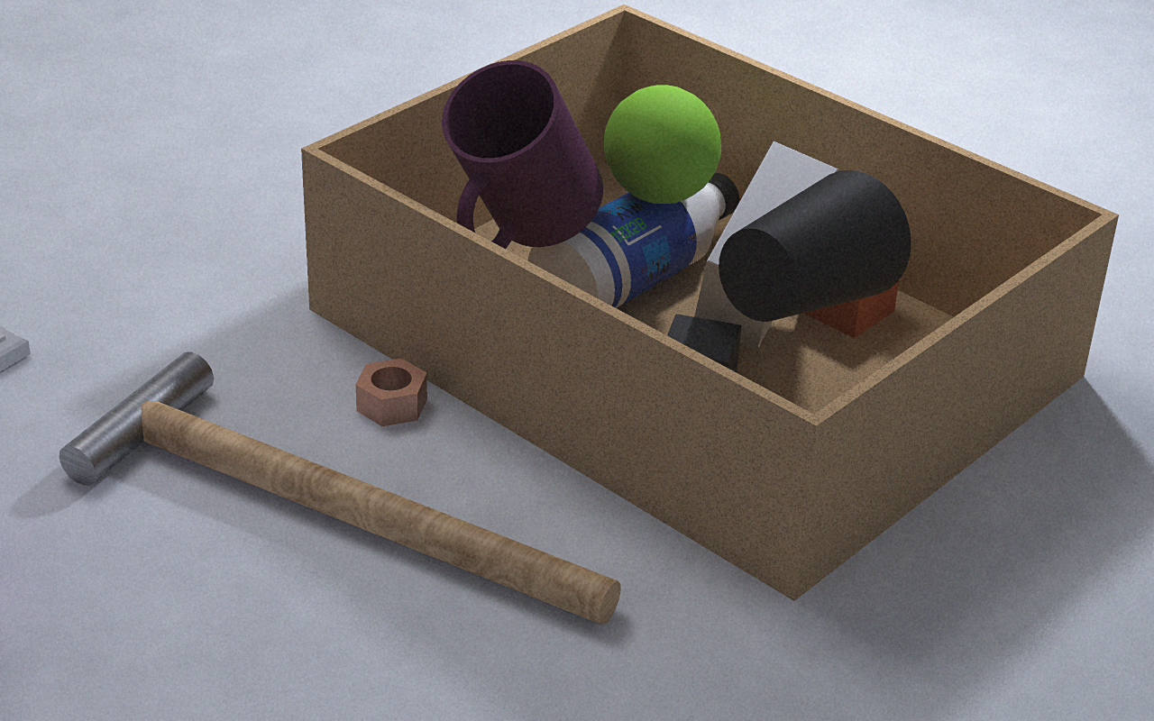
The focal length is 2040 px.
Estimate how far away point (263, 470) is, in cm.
116.0
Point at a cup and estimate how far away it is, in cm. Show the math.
Pixel: (818, 249)
Edge pixels: (736, 307), (901, 206)
Apparent size = √((901 - 736)² + (307 - 206)²) = 193 px
Actual size ≈ 11.7 cm
Distance from the camera = focal length · actual size / apparent size = 2040 · 11.7 / 193 = 123.7 cm
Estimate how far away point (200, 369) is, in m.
1.235
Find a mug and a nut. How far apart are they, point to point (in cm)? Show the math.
Mug: pixel (532, 177), depth ≈ 122.6 cm
Nut: pixel (391, 392), depth ≈ 122.5 cm
Gap in the image plane ≈ 15.4 cm
Depth gap = 122.6 - 122.5 = 0.1 cm
Distance = √(gap in the image plane² + depth gap²) = √(15.4² + 0.1²) = 15.4 cm
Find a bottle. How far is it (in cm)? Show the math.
Pixel: (638, 242)
Edge pixels: (617, 198), (664, 279)
Apparent size = √((664 - 617)² + (279 - 198)²) = 94 px
Actual size ≈ 6.1 cm
Distance from the camera = focal length · actual size / apparent size = 2040 · 6.1 / 94 = 132.4 cm
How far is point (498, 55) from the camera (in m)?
1.637
